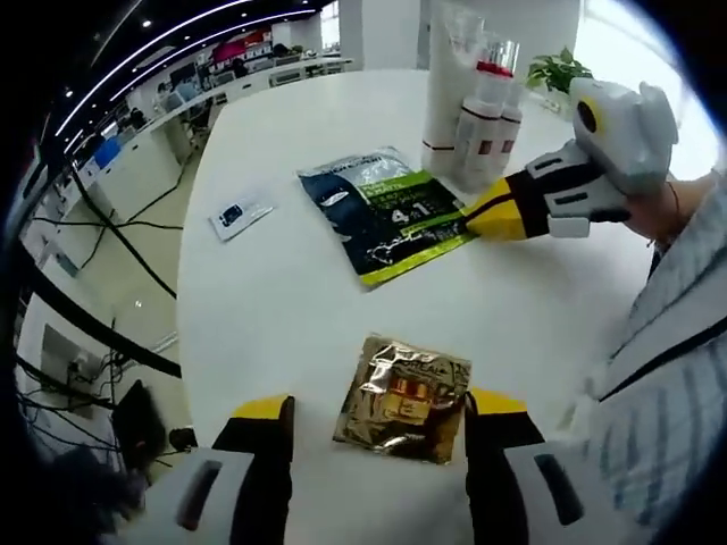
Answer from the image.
The surface at (468, 142) is how far from the surface at (394, 234), in cm?
11.0
what depth is the surface at (468, 142) at
Measure in cm.
16.9
What's the depth to the surface at (461, 401), in cm?
10.9
From the camera, how far is the surface at (419, 260), in cm?
16.1
Judging from the image, how far is the surface at (257, 343) from the surface at (419, 260), in cm?
11.8
